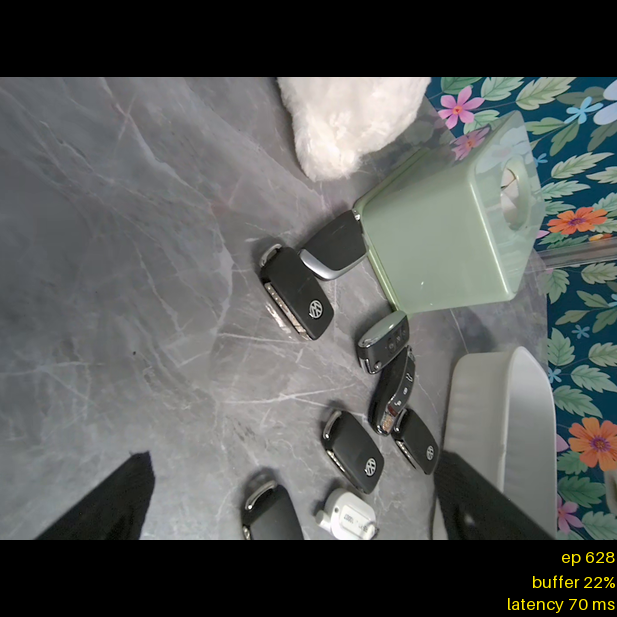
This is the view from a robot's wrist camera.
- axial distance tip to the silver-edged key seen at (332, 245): 16 cm
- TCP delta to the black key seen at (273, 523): Left: 2 cm / down: 10 cm / forward: 4 cm
